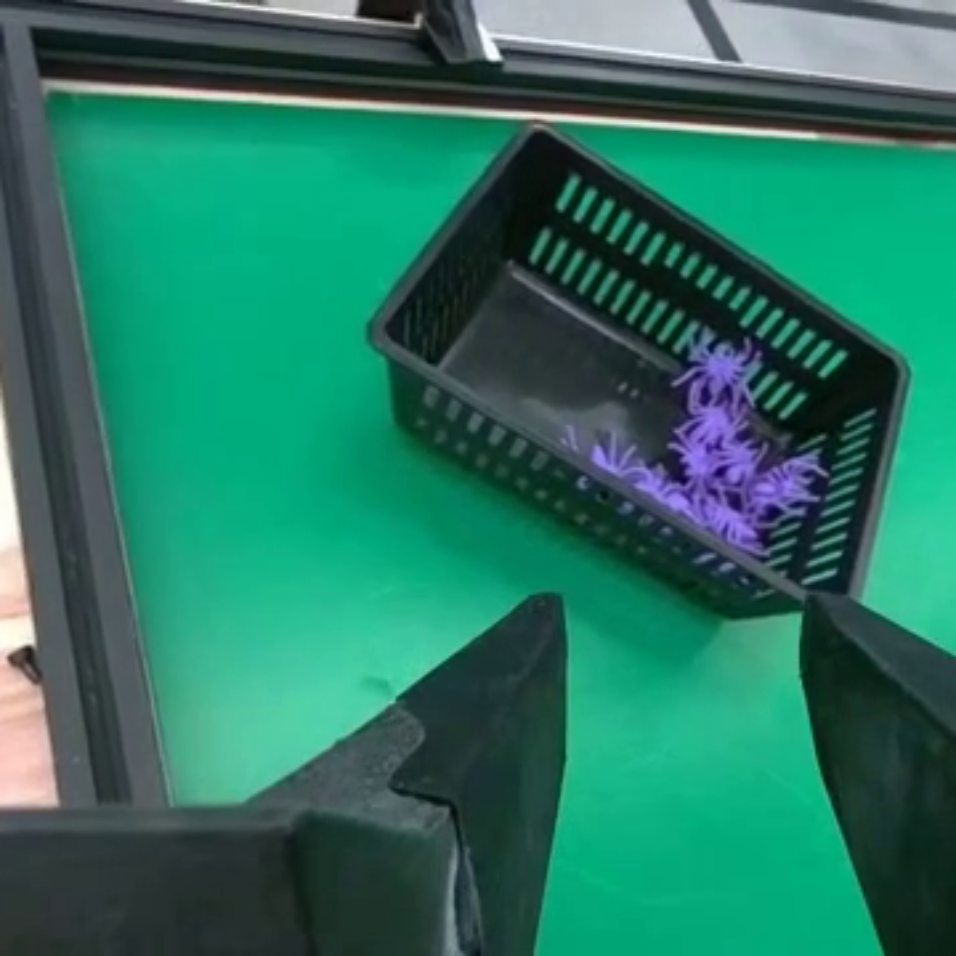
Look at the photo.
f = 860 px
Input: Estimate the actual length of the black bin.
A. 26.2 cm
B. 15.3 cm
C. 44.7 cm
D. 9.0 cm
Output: B
